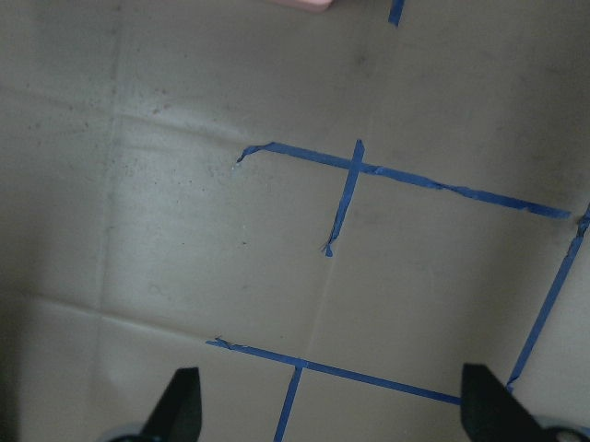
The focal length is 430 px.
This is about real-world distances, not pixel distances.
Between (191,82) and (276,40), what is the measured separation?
0.092 metres

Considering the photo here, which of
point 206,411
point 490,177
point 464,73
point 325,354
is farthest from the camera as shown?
point 206,411

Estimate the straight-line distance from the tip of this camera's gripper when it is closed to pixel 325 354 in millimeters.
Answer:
352

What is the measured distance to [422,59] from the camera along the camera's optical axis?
1.299ft

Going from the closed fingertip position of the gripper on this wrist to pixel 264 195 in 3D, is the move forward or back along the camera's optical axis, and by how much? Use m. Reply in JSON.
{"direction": "forward", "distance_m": 0.287}

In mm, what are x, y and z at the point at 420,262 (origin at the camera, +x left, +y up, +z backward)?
(-131, -44, -455)

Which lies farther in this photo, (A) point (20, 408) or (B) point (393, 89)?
(A) point (20, 408)

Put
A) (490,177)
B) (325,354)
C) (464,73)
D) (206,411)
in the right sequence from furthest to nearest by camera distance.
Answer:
(206,411) > (325,354) > (490,177) > (464,73)

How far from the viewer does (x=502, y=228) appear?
437 millimetres

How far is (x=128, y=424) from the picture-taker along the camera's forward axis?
552 millimetres

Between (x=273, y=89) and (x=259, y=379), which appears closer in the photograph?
(x=273, y=89)

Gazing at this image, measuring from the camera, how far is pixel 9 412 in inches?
22.12

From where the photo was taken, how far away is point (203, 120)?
1.408 feet

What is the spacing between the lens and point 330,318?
1.585 feet

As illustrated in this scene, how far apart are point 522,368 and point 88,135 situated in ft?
1.758

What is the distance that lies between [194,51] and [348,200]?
0.210 metres

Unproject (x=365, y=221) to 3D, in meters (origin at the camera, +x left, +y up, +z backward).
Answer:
(-0.071, 0.000, -0.447)

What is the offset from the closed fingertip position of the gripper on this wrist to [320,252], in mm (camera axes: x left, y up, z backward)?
(-13, 24, -301)

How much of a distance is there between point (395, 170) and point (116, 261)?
32.2cm

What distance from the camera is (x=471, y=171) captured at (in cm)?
42.3

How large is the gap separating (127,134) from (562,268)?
0.470 metres

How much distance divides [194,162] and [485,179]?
29.4cm

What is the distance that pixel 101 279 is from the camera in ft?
1.614

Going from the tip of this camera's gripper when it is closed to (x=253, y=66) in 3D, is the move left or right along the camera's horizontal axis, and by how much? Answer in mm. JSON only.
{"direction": "left", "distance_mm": 54}

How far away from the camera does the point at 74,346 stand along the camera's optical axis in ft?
1.715

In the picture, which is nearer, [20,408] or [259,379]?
[259,379]

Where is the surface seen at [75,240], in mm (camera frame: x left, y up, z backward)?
(249, -22, -480)
